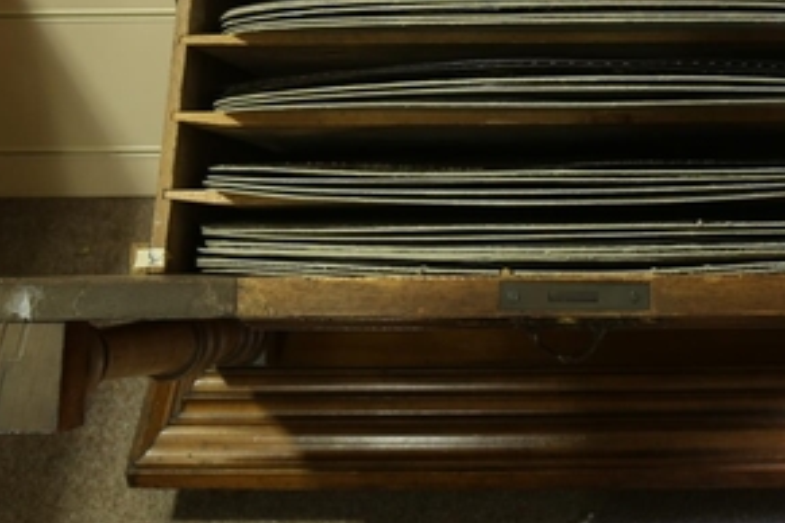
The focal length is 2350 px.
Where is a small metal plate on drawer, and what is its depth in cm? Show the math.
Pixel: (575, 297)
Edges: (497, 297), (651, 297)
Size in the image = 651 - 497 = 154 px
Physical size ≈ 7.9 cm
Depth = focal length · physical size / size in the image = 2350 · 7.9 / 154 = 120.6 cm
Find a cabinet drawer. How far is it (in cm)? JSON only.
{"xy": [592, 225], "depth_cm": 128.4}
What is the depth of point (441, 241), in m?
1.287
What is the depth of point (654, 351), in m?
1.596
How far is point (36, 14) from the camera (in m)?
1.748
